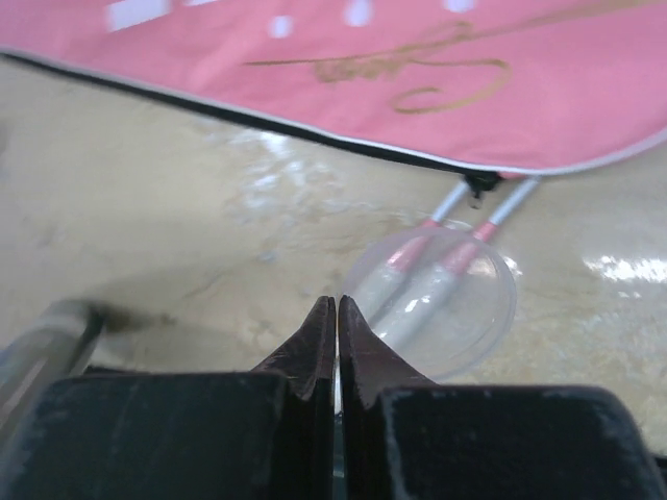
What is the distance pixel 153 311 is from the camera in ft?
1.50

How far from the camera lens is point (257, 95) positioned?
309 millimetres

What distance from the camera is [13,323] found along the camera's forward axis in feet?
1.94

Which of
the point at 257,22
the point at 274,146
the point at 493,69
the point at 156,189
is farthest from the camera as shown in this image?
the point at 156,189

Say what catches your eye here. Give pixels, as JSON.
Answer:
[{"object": "clear round lid", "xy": [448, 302]}]

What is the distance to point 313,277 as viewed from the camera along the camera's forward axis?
0.36 metres

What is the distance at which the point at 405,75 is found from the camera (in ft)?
0.84

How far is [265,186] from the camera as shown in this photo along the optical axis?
35.8 cm

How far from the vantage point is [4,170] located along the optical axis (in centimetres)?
51.4

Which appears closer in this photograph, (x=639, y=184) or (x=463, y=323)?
(x=639, y=184)

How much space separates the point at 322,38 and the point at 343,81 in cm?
3.7

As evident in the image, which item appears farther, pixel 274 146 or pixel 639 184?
pixel 274 146

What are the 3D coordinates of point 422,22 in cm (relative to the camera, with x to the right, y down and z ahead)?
(5.0, -14.5, 25.1)

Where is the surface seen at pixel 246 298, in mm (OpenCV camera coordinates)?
(-92, 41, 396)

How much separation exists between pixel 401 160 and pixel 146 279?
326mm

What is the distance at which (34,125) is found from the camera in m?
0.47

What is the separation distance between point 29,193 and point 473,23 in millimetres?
539

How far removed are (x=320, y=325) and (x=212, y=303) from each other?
33.1 centimetres
